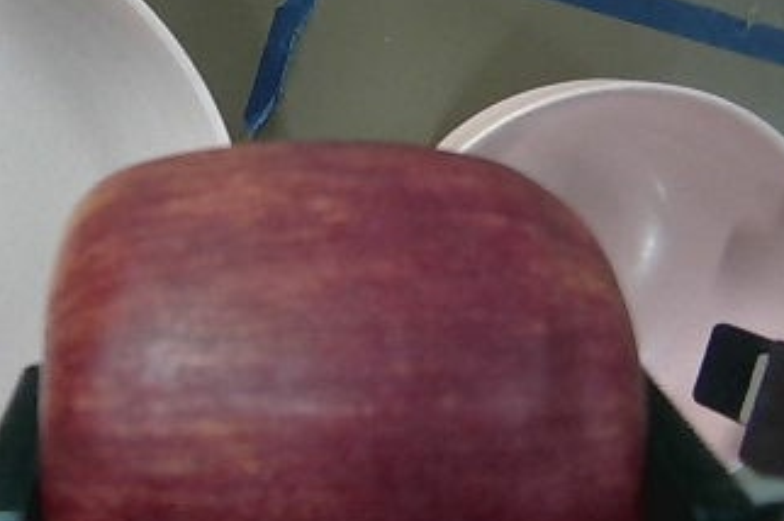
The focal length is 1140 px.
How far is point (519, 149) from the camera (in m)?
0.32
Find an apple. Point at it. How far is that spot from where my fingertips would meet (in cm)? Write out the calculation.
Where the fingertips would meet: at (330, 420), depth ≈ 15.9 cm
Apple: at (344, 390), depth ≈ 11.9 cm
Forward = object depth - fingertip depth = 11.9 - 15.9 = -4.0 cm
Right of the fingertips ≈ -0.1 cm
Down from the fingertips ≈ -1.3 cm
Distance = √(forward² + right² + down²) = √((-4.0)² + (-0.1)² + (-1.3)²) = 4.2 cm
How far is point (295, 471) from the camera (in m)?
0.12
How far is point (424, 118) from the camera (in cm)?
32.6
